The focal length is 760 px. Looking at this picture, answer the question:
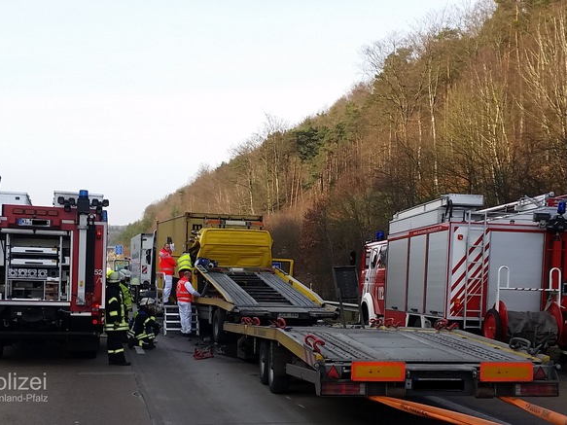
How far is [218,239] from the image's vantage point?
17.7 metres

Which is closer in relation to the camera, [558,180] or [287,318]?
[287,318]

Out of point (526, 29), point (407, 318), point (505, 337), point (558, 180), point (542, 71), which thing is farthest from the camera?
point (526, 29)

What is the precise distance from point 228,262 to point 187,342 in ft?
7.43

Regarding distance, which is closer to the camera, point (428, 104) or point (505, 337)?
point (505, 337)

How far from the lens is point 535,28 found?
38454 mm

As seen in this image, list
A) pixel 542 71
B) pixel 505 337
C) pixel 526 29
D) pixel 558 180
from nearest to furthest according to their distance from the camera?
pixel 505 337
pixel 558 180
pixel 542 71
pixel 526 29

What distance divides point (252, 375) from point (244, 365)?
132 cm

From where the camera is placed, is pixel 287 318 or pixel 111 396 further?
pixel 287 318

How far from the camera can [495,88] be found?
112 ft

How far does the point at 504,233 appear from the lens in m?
12.9

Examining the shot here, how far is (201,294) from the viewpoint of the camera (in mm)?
16504

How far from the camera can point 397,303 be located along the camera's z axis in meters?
16.0

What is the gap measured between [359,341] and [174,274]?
12473mm

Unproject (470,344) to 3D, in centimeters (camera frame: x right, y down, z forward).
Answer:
(216, 153, 889)

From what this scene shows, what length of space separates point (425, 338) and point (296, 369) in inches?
72.7

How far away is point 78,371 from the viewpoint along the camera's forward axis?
39.0 ft

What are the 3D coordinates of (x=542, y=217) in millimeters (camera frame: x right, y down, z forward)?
(4309, 81, 12826)

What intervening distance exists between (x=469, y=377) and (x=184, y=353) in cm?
805

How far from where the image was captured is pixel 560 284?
12.7 meters

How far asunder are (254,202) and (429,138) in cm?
3009

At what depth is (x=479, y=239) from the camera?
1287 cm

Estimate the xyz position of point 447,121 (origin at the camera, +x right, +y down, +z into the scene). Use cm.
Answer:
(743, -414, 3472)
